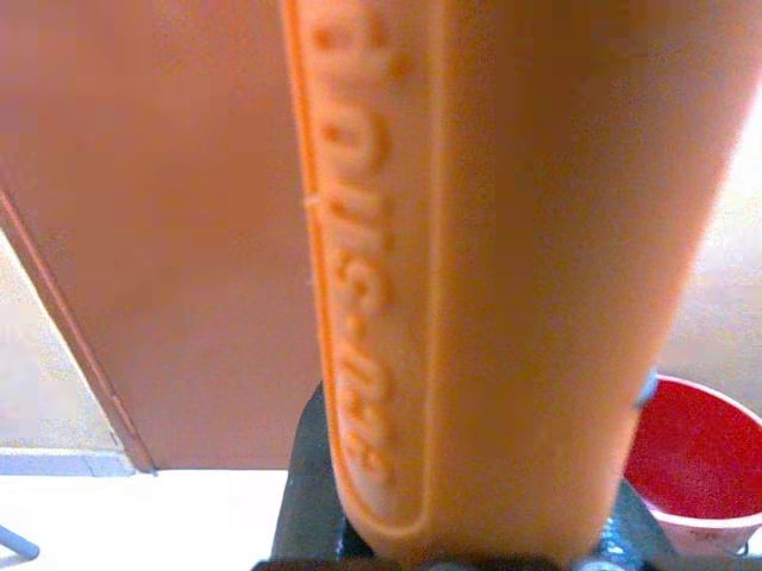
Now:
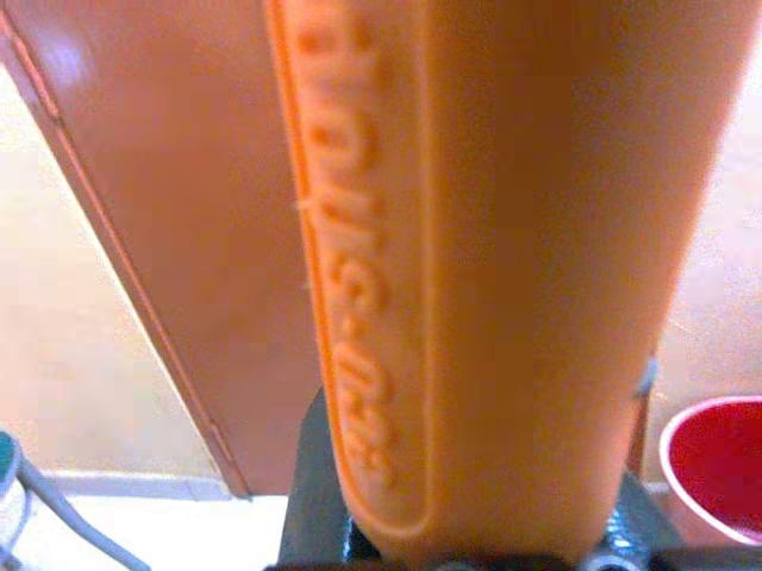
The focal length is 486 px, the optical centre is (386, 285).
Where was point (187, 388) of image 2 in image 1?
[85, 358]
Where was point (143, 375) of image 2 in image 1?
[33, 343]
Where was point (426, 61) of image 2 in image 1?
moved
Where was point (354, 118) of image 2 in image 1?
moved
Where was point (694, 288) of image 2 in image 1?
hidden
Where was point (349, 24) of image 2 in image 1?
moved
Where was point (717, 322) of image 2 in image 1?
hidden
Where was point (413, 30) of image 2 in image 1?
moved
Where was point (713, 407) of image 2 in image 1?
hidden
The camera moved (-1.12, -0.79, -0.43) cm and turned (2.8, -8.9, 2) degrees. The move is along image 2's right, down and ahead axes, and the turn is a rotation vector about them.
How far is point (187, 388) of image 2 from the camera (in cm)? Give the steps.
Same point in image 1: (85, 358)
Lens distortion: small
With the camera's turn undone = (85, 358) rotated by (-2.8, 8.9, -2) degrees = (182, 384)
Shift in x = 182 - 187 = -5 px, too small to triangulate
Depth: about 93.1 cm
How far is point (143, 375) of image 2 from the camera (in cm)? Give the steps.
Same point in image 1: (33, 343)
Lens distortion: small
With the camera's turn undone = (33, 343) rotated by (-2.8, 8.9, -2) degrees = (138, 371)
Shift in x = 138 - 143 = -5 px, too small to triangulate
Depth: about 93.7 cm
